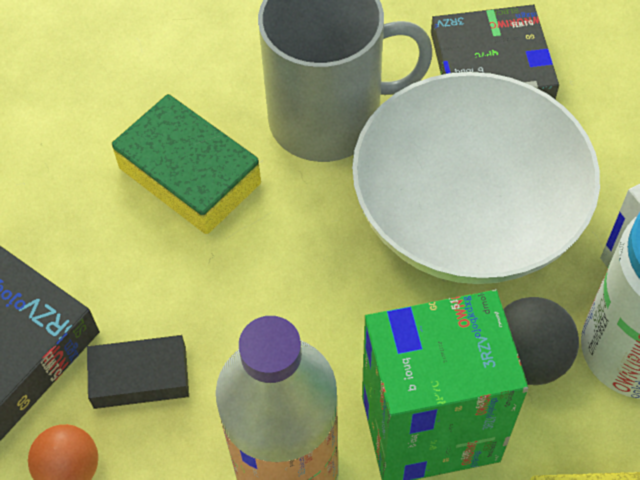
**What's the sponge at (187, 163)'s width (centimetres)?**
6.5

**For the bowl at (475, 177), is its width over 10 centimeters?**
Yes

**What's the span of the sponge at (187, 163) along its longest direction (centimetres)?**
9.7

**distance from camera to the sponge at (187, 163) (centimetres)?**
77.7

